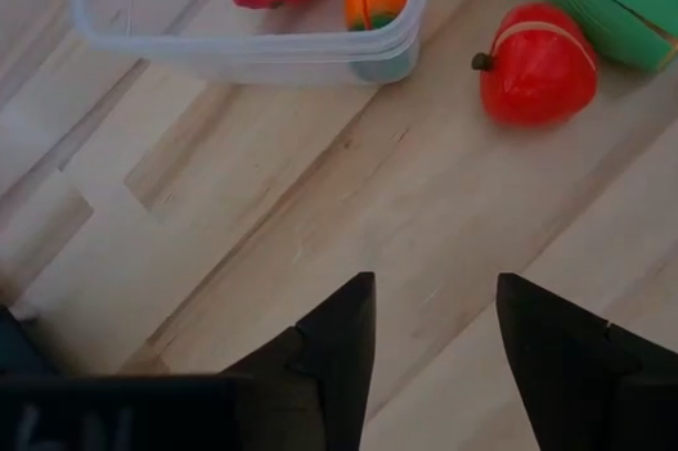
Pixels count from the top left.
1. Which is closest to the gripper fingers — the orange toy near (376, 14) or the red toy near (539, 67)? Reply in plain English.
Of the orange toy near (376, 14) and the red toy near (539, 67), the fingers are closer to the red toy.
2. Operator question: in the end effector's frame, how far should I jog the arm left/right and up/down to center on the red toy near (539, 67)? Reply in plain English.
In the gripper's own frame, pointing the fingers straight at the red toy near (539, 67) calls for a shift of 5.6 cm right and 5.8 cm up.
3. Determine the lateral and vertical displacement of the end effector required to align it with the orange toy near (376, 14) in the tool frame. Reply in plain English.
Aligning the claw with the orange toy near (376, 14) in the gripper's frame takes 2.4 cm left and 8.5 cm up.
